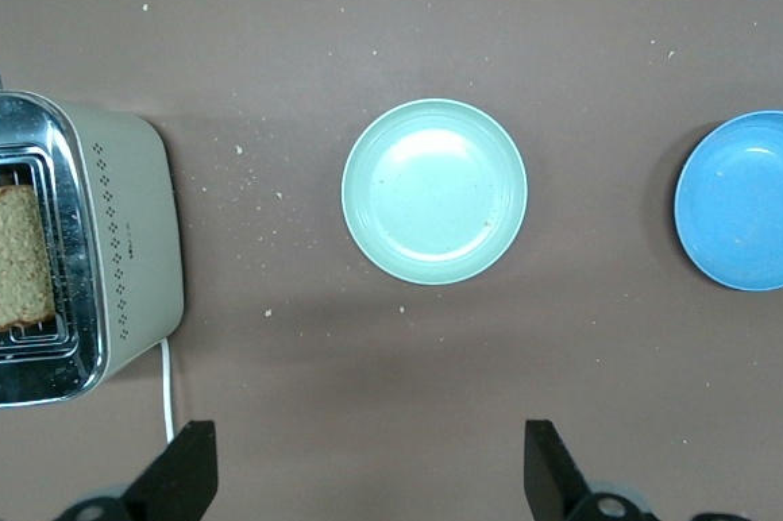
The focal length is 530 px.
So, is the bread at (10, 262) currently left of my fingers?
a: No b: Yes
b
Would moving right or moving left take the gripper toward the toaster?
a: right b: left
b
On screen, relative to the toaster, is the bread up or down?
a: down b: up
a
